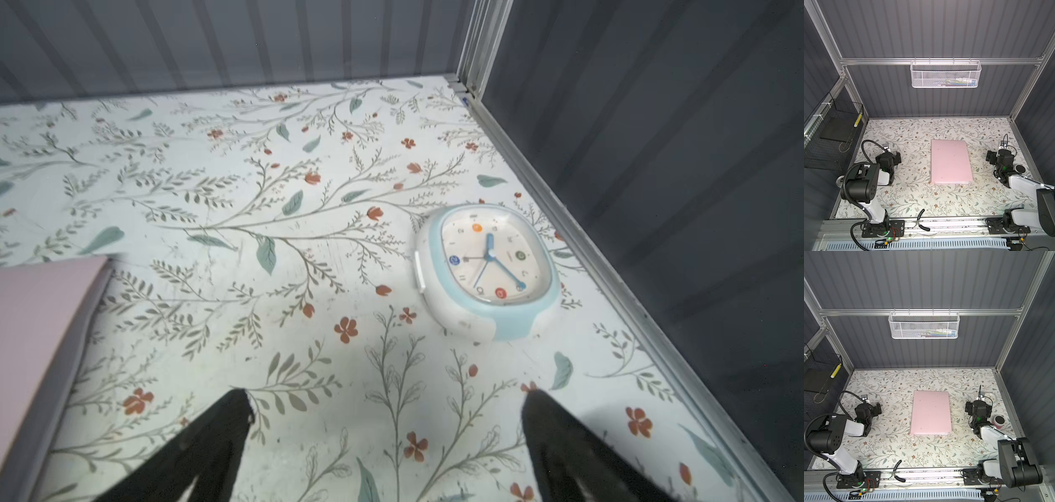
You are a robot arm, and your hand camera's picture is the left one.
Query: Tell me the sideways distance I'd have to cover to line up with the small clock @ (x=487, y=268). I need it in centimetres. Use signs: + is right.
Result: 7.3
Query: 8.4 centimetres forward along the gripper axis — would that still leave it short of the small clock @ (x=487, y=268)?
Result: Yes
